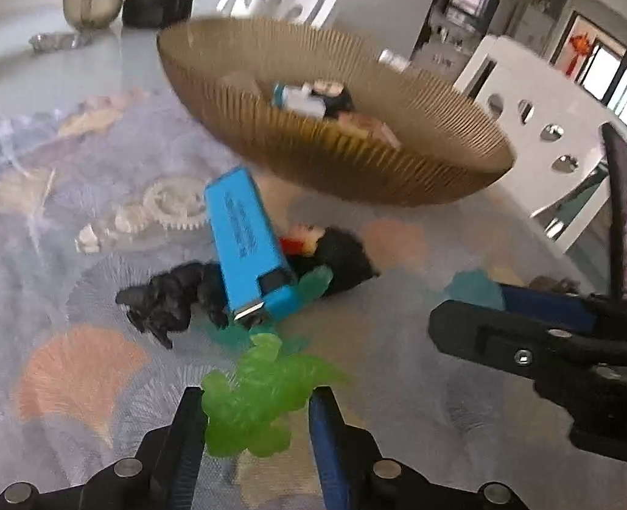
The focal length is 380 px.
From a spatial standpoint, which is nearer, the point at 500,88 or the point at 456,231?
the point at 456,231

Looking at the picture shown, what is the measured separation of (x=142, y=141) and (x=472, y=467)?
271 mm

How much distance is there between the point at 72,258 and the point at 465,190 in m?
0.209

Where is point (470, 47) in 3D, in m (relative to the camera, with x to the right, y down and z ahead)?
(1.938, -2.491, 3.696)

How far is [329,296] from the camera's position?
183mm

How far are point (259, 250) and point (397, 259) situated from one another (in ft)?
0.355

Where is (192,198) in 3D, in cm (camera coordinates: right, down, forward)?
(-6.1, -3.0, 18.4)

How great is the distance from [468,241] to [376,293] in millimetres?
113

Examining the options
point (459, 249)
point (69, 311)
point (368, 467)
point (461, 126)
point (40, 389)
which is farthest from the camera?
point (461, 126)

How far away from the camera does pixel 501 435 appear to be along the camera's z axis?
156 mm

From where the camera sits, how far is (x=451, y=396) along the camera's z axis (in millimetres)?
164

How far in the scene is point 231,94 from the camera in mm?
155

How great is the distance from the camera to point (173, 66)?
0.168 metres

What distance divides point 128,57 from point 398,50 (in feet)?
4.709

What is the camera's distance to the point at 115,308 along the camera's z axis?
141 millimetres

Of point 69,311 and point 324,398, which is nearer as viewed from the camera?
point 324,398

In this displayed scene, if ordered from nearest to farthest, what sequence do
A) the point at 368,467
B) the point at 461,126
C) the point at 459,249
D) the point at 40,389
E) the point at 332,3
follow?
the point at 368,467, the point at 40,389, the point at 459,249, the point at 461,126, the point at 332,3

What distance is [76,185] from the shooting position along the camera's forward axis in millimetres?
183

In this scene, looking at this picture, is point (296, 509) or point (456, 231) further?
point (456, 231)

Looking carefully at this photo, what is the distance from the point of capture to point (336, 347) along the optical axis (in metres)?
0.164

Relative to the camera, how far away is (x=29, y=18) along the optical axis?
1.561 ft

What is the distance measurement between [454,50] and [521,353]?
14.738 ft

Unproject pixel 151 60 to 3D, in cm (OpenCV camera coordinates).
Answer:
(-17.1, -22.7, 35.4)
